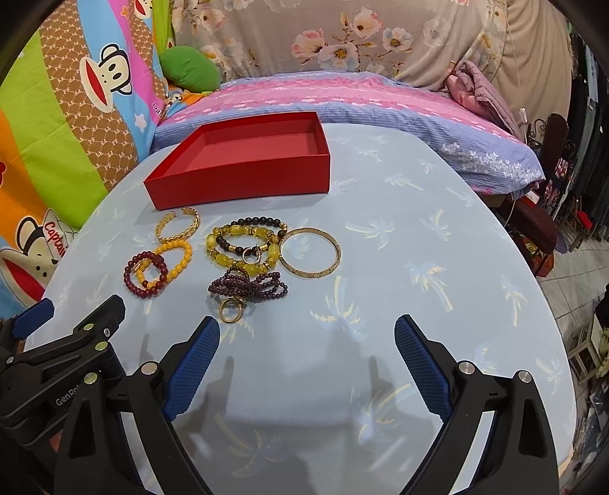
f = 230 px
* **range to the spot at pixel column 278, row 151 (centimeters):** 37.8
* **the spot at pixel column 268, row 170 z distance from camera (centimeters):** 25.6
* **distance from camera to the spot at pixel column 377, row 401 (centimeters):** 12.8
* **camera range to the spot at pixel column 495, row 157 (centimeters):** 46.9
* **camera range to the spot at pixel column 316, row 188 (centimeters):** 27.7
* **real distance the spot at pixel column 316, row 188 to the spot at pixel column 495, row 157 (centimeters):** 60.1
